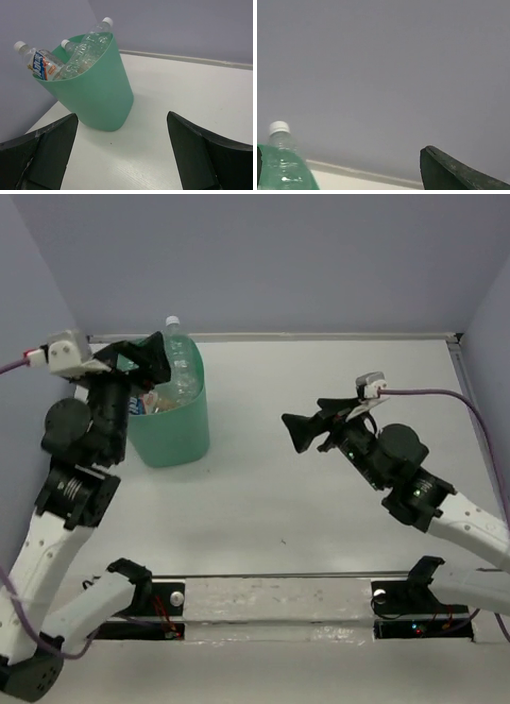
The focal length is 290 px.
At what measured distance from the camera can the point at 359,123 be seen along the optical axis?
0.760m

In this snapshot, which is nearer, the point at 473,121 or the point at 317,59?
the point at 317,59

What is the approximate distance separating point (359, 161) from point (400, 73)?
0.993 ft

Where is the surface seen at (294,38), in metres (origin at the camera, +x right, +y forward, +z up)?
(-0.188, 0.602, 0.119)

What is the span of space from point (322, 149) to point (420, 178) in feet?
1.134

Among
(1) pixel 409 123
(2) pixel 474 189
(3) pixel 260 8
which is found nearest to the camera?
(2) pixel 474 189

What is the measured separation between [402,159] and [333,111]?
27.6 cm

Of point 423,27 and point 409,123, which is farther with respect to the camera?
point 409,123

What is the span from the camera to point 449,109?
0.793 m

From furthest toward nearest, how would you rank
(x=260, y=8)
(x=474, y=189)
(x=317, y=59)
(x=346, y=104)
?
(x=346, y=104)
(x=317, y=59)
(x=260, y=8)
(x=474, y=189)

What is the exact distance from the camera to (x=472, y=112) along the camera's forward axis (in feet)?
2.676

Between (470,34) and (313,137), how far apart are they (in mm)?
462

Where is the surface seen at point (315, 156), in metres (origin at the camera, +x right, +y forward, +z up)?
(-0.193, 0.792, -0.174)

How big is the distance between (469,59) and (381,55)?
0.715ft

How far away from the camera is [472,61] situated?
72.5 centimetres

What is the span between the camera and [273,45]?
598 mm

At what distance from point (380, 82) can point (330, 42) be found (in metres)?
0.157

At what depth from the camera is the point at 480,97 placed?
79.1cm

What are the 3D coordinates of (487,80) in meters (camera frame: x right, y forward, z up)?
(0.261, 0.765, 0.036)

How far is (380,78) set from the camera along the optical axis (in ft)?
2.289

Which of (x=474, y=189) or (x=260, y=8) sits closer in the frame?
(x=474, y=189)

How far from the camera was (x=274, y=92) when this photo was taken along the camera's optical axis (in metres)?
0.658

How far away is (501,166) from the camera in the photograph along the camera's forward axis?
3.184ft
